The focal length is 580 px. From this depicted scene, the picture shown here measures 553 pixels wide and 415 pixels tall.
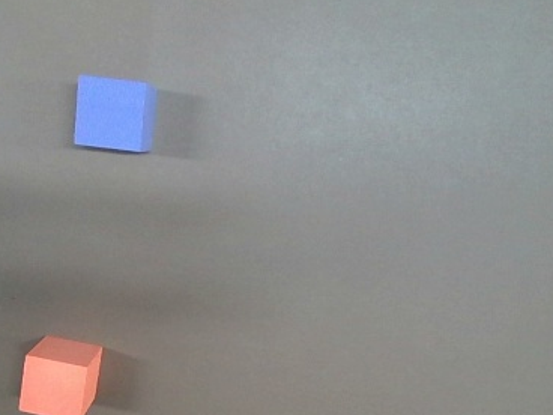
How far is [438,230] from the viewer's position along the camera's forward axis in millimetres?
590

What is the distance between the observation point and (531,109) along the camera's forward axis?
1.899ft

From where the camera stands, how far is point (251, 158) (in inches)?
22.64

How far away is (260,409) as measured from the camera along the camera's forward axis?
608 millimetres

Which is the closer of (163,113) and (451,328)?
(163,113)

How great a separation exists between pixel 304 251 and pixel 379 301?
9.3 cm

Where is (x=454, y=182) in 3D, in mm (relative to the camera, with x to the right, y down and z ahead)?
(171, -23, 585)

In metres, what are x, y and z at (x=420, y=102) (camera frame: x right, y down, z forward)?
(0.134, -0.097, 0.574)

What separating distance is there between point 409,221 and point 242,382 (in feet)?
0.783

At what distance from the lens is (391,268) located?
1.948ft

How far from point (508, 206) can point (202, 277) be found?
31.0 centimetres

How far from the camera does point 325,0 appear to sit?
559 millimetres

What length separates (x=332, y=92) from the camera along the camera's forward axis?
570 millimetres

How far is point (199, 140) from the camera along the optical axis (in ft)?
1.872

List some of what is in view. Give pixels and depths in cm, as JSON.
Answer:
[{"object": "purple block", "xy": [113, 115], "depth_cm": 50.9}, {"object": "orange block", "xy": [59, 378], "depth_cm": 53.5}]

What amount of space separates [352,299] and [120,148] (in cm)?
27.4
